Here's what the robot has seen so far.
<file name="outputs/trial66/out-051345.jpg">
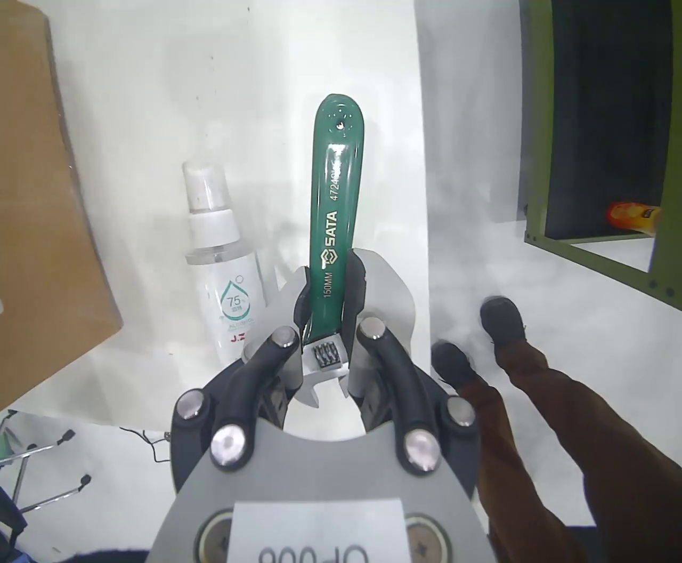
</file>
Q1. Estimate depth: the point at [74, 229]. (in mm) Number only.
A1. 179

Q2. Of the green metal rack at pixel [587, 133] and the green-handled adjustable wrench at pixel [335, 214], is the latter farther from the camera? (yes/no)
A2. no

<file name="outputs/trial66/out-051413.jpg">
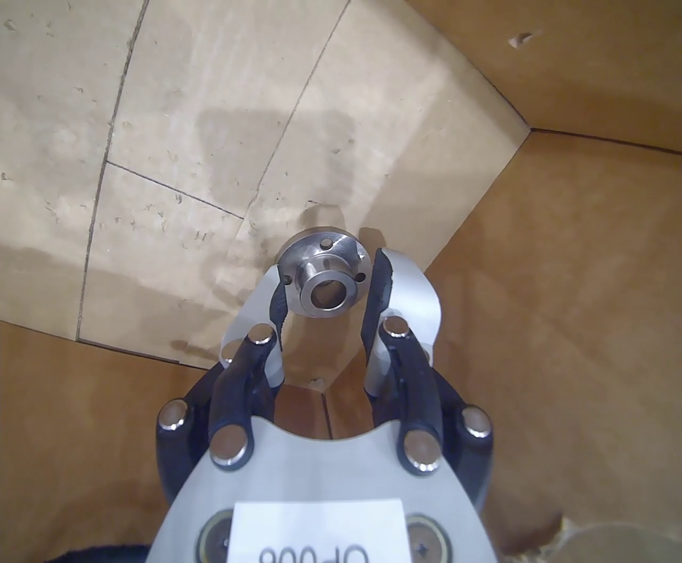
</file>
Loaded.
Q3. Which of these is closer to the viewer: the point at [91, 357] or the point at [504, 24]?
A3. point at [504, 24]

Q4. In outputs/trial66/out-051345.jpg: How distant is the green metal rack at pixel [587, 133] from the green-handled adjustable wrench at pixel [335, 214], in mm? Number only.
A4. 718

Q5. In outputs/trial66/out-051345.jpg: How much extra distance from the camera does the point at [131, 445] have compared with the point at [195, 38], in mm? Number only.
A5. 1175

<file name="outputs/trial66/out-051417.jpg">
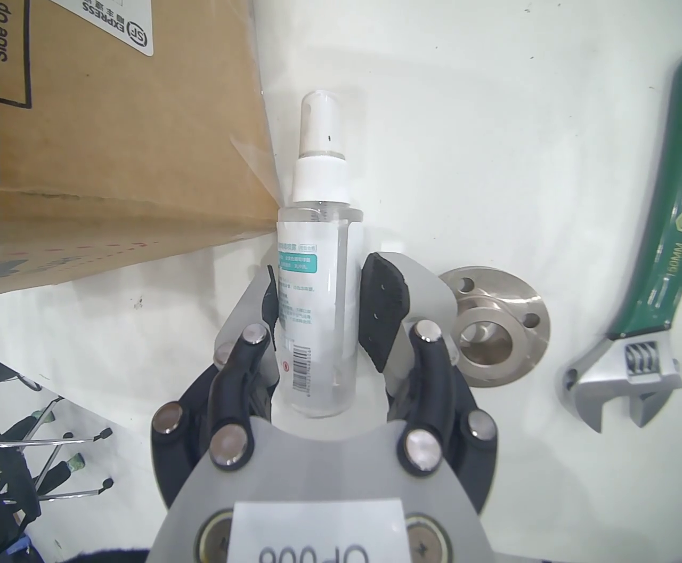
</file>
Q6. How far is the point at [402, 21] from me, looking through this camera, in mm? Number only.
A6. 109

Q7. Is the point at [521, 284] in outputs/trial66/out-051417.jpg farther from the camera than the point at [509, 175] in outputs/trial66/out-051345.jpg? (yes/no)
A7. no

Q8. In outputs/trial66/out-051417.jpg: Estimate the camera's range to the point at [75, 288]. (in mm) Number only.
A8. 243

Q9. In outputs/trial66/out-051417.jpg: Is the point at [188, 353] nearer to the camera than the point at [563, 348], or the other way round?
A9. point at [563, 348]

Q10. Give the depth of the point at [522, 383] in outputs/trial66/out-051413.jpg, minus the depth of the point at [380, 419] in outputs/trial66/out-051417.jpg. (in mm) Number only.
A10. -50

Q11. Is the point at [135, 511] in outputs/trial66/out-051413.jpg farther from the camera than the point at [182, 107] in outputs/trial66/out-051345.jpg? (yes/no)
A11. no

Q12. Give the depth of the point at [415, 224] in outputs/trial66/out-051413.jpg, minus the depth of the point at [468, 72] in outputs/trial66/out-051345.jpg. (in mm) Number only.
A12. -448

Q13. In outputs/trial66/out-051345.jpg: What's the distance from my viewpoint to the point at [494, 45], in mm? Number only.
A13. 561

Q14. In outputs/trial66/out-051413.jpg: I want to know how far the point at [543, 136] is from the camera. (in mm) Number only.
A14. 118

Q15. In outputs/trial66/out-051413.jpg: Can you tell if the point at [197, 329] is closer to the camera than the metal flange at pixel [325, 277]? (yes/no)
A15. no

